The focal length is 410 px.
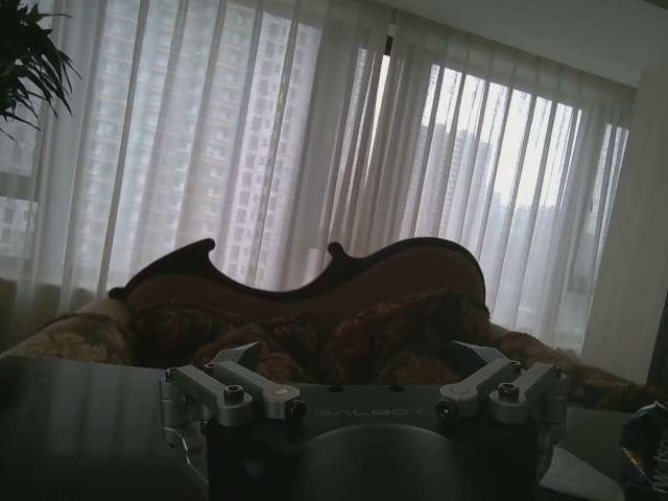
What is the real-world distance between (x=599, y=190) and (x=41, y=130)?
11.012ft

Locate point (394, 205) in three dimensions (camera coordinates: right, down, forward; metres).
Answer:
(0.358, -0.295, 2.471)

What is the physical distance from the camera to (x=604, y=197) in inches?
110.79

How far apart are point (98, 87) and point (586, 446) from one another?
2.382 m

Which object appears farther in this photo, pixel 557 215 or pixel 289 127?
pixel 557 215

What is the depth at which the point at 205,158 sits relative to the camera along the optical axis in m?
2.175

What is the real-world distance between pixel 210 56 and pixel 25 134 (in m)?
0.976

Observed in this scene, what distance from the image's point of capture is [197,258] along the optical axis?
1679 mm

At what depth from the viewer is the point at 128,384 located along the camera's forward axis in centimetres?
49.8

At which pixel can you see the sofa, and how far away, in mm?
(314,325), 1610 mm

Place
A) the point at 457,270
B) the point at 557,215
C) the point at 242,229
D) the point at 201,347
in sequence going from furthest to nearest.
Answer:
the point at 557,215 > the point at 242,229 > the point at 457,270 > the point at 201,347

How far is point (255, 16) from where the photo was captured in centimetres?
216.2

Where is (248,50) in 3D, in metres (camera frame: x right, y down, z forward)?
(-0.454, -1.081, 2.173)

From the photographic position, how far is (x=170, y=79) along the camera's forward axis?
2099 millimetres

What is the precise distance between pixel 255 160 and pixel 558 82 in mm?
2020

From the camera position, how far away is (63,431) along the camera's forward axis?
1.262ft

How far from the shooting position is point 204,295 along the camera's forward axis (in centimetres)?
163.1

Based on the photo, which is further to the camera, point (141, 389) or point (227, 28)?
point (227, 28)
